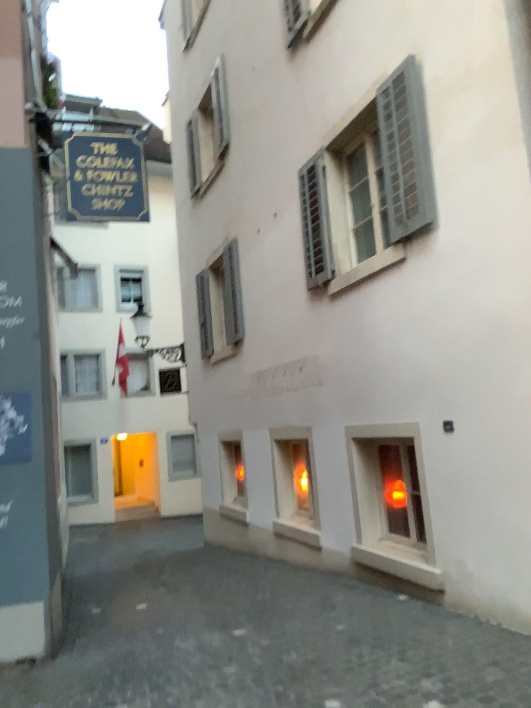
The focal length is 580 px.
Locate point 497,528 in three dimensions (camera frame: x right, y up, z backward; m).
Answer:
(1.58, -1.23, -3.96)

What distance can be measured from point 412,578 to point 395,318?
219cm

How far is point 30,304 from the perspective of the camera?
4.43 m

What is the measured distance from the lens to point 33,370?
14.3 ft

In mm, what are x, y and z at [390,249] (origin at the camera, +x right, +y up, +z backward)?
(1068, 828, -4969)

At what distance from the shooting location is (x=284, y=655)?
396 cm

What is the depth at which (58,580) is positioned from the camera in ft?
14.5

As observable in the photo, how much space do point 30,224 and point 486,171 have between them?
11.2 feet

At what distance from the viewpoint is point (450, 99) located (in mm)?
4305

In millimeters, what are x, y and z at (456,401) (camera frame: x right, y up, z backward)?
(1431, -407, -4355)

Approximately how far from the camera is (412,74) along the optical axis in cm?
464

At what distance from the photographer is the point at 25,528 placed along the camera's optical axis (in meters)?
4.18

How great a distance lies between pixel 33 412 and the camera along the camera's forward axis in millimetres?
4332

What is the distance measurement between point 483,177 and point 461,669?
3.12 m

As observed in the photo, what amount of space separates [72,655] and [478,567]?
297cm

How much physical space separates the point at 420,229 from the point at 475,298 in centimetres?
82

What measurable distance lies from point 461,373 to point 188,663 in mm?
2758

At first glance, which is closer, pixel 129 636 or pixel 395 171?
pixel 129 636

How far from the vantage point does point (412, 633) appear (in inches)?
158
